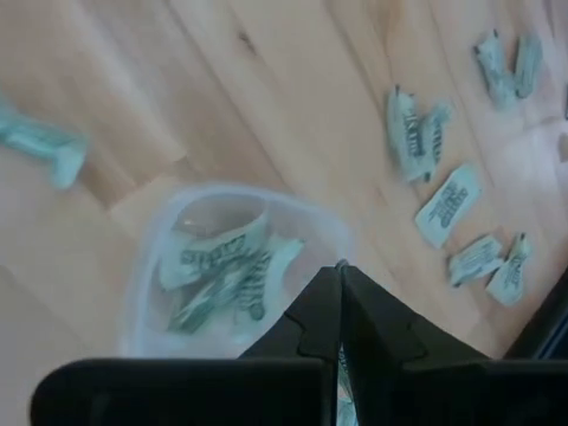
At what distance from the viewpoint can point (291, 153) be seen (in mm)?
213

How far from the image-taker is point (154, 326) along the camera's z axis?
188 millimetres

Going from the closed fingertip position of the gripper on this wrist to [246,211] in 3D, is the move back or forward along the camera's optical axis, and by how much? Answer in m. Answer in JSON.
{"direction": "forward", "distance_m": 0.096}

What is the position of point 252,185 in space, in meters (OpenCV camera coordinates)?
(-0.016, -0.015, 0.205)

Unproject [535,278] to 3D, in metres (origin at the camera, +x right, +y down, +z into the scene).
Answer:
(0.229, 0.060, 0.338)

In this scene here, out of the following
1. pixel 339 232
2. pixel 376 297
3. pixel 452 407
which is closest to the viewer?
pixel 452 407

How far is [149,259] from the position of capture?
18.5 cm

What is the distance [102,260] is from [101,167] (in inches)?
1.64

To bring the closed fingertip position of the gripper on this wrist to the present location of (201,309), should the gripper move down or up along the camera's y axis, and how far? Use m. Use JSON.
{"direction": "down", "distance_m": 0.029}

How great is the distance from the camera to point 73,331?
0.569ft

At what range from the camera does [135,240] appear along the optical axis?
18.1cm

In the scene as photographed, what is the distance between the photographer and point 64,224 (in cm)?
16.7

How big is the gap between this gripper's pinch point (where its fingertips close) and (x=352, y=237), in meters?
0.133

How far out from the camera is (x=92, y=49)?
16.6 centimetres

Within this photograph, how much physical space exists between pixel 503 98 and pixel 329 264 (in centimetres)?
19.4

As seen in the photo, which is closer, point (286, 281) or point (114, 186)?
point (114, 186)

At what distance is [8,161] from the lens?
0.514 feet

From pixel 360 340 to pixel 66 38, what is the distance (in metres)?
0.165

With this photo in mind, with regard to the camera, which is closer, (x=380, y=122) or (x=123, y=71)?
(x=123, y=71)

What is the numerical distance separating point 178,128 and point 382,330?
0.486ft

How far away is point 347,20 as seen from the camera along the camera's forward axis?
221 millimetres

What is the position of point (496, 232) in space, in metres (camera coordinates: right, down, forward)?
(0.173, 0.016, 0.305)

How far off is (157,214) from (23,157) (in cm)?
5.7

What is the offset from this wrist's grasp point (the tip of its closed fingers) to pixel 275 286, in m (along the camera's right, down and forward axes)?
(-0.020, 0.020, 0.097)

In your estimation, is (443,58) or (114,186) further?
(443,58)

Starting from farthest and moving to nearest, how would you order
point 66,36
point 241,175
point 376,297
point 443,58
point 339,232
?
point 443,58
point 339,232
point 241,175
point 66,36
point 376,297

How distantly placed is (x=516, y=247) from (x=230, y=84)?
0.900 ft
